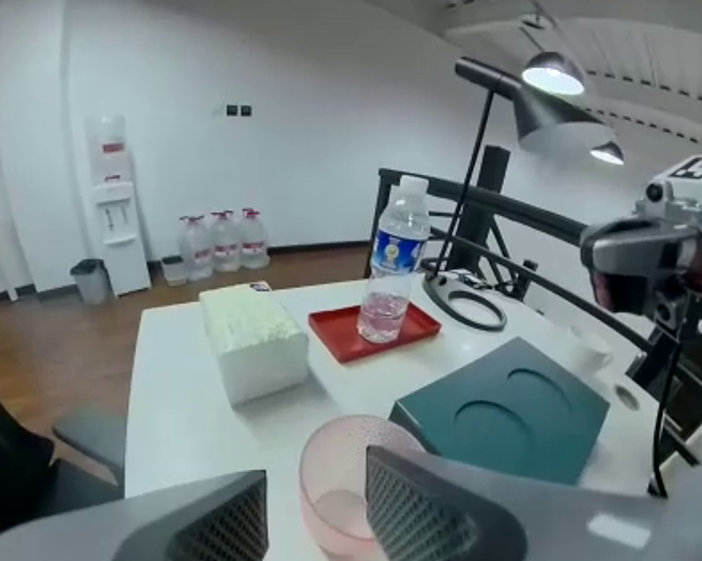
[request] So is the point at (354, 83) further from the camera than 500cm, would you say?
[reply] Nope.
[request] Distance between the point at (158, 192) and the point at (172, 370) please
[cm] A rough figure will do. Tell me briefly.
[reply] Close to 227cm.
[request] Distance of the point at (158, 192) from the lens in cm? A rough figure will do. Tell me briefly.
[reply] The camera is 188cm from the point at (158, 192).
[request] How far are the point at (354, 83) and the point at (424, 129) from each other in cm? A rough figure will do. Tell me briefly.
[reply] I'd say 99cm.
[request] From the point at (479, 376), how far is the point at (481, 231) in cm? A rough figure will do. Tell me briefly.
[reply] Around 219cm.
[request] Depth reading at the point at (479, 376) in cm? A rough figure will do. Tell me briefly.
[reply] The camera is 26cm from the point at (479, 376).
